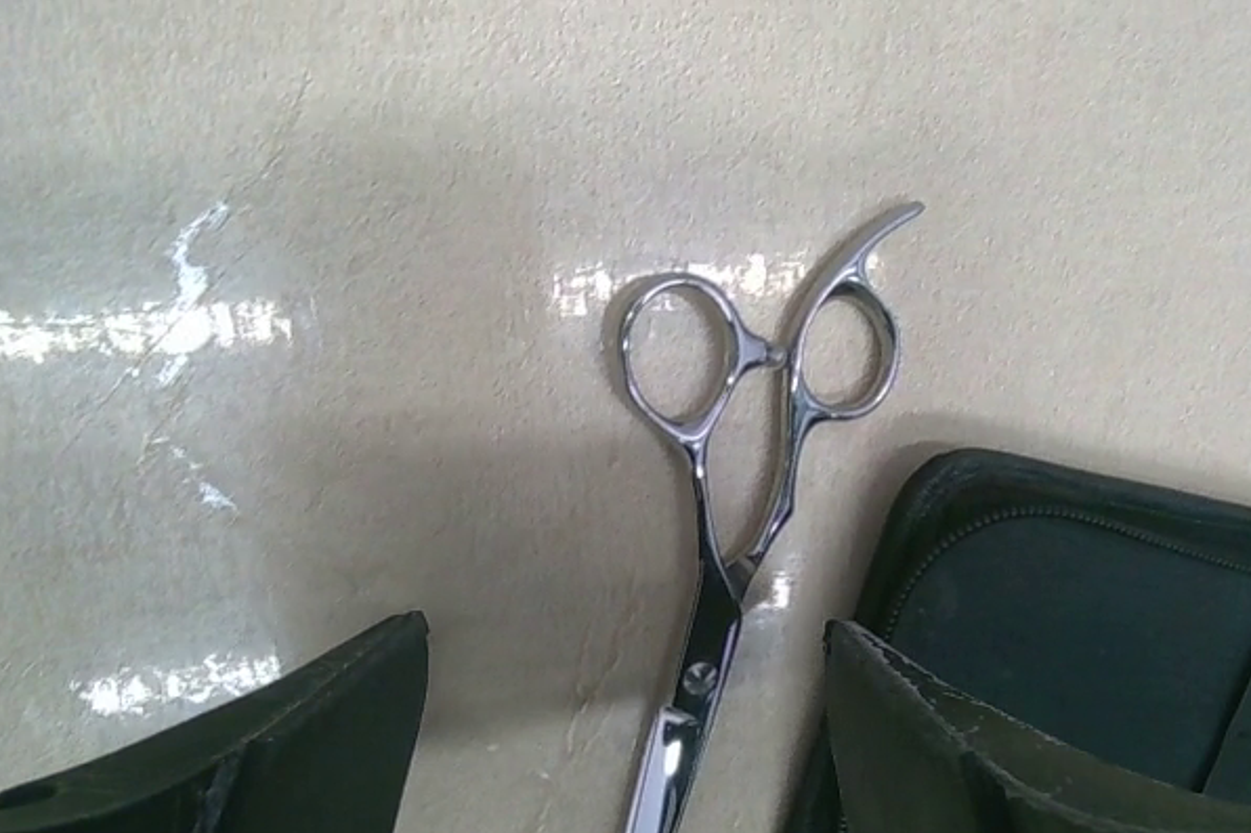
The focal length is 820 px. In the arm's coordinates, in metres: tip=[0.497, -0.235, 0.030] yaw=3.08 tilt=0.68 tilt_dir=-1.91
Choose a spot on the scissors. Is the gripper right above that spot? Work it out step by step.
Scissors: at (676, 745)
Going straight down, the gripper lands at: (613, 617)
Error right in the picture: about 0.012 m
Error up in the picture: about -0.026 m
Picture right, in the arm's axes = (cos(yaw), sin(yaw)) = (cos(3.08), sin(3.08)) = (-0.998, 0.062)
Picture up, in the arm's axes = (-sin(yaw), cos(yaw)) = (-0.062, -0.998)
Move = error right * picture right + error up * picture up = 0.012 * (-0.998, 0.062) + (-0.026) * (-0.062, -0.998) = (-0.010, 0.027) m
New position = tip + move = (0.497, -0.235) + (-0.010, 0.027) = (0.487, -0.208) m
Distance to move = sqrt((-0.010)^2 + 0.027^2) = 0.029 m
Lined up (within 0.02 m)? 0.029 >= 0.02, so no
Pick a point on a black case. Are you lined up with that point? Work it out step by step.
Black case: at (1142, 622)
Going straight down, the gripper lands at: (613, 617)
Error right in the picture: about 0.113 m
Error up in the picture: about -0.006 m
Picture right, in the arm's axes = (cos(yaw), sin(yaw)) = (cos(3.08), sin(3.08)) = (-0.998, 0.062)
Picture up, in the arm's axes = (-sin(yaw), cos(yaw)) = (-0.062, -0.998)
Move = error right * picture right + error up * picture up = 0.113 * (-0.998, 0.062) + (-0.006) * (-0.062, -0.998) = (-0.112, 0.013) m
New position = tip + move = (0.497, -0.235) + (-0.112, 0.013) = (0.385, -0.222) m
Distance to move = sqrt((-0.112)^2 + 0.013^2) = 0.113 m
Lined up (within 0.02 m)? 0.113 >= 0.02, so no
